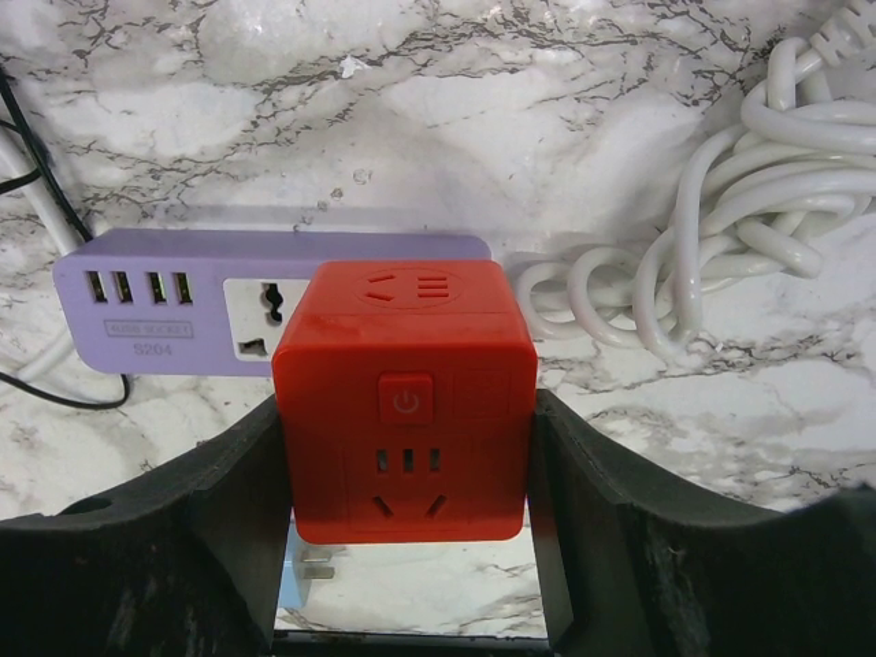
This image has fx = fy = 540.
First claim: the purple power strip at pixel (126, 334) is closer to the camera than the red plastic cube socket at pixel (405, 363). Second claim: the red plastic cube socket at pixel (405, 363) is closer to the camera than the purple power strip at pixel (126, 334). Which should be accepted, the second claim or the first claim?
the second claim
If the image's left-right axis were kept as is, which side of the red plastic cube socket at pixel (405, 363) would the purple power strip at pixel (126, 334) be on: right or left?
left
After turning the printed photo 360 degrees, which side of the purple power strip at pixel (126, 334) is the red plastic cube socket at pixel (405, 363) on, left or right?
right
